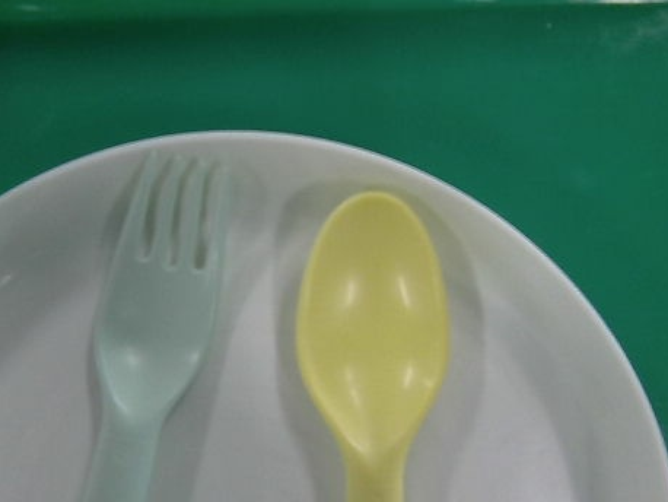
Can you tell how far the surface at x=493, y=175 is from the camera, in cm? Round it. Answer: about 17 centimetres
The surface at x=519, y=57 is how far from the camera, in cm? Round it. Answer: about 17 centimetres
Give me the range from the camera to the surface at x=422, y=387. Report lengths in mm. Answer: about 146 millimetres
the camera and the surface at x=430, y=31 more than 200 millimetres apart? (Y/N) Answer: N
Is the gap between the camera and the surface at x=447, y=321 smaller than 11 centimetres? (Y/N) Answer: N
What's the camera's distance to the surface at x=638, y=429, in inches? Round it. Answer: about 6 inches
